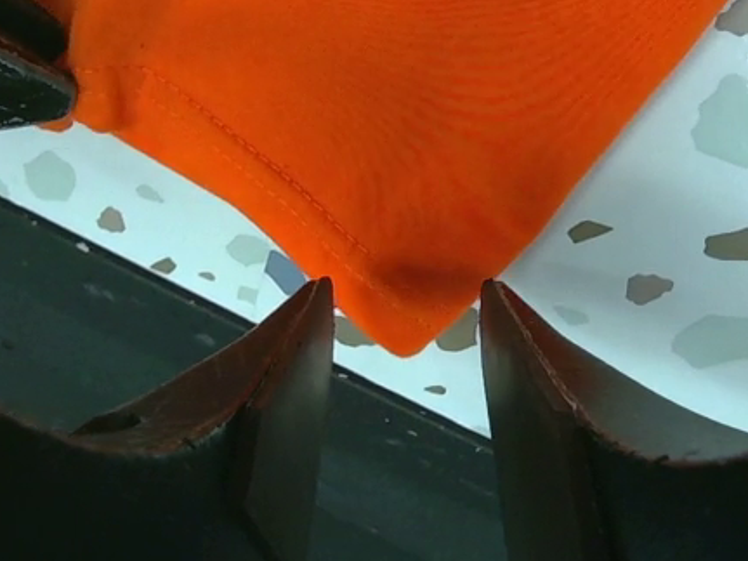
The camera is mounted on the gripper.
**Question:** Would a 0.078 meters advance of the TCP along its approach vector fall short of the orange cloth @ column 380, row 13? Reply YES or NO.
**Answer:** NO

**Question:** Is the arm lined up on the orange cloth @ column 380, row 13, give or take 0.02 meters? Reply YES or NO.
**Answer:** NO

